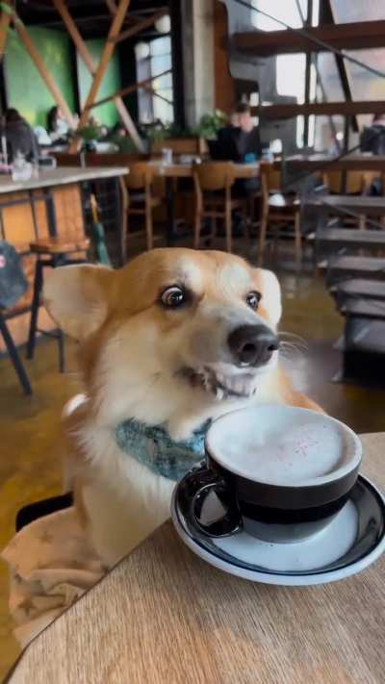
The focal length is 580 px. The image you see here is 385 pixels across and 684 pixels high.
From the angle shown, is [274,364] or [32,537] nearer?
[274,364]

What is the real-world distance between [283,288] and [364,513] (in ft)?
15.5

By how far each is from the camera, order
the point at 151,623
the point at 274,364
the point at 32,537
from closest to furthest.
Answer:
1. the point at 151,623
2. the point at 274,364
3. the point at 32,537

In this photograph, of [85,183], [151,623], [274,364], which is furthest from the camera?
[85,183]

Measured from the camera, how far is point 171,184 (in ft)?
21.9

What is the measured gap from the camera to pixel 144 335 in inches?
38.9

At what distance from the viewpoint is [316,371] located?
3.51 m

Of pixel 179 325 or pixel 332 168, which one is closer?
pixel 179 325

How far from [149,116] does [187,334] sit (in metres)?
14.5

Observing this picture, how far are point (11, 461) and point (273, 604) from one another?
7.68ft

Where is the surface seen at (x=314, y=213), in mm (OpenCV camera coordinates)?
(784, -830, 3744)

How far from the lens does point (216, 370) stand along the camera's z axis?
0.85 metres

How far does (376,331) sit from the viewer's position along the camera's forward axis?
369 centimetres

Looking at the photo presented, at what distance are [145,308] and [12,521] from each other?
4.95ft

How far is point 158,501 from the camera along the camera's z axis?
876 millimetres

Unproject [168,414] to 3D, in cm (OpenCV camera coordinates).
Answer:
(-4, 11, 92)

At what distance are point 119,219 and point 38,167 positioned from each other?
1.12 meters

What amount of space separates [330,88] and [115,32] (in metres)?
4.56

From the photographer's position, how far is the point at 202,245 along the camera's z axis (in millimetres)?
6914

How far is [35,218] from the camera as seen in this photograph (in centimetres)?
404

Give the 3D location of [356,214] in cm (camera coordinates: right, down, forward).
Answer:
(101, -78, 356)

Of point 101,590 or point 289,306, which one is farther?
point 289,306

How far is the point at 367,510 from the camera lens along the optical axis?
22.0 inches
